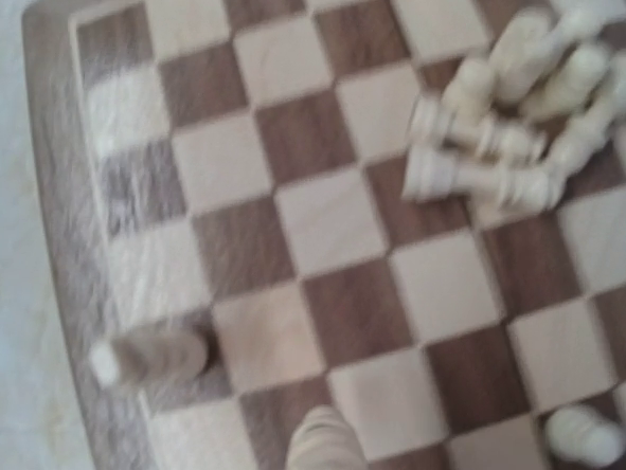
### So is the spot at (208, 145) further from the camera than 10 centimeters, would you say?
Yes

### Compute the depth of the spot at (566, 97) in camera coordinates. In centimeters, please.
16 centimeters

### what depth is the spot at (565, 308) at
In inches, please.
6 inches

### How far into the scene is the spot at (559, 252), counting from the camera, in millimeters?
164 millimeters

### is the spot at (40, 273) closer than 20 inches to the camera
Yes

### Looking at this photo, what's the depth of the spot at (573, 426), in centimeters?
15 centimeters

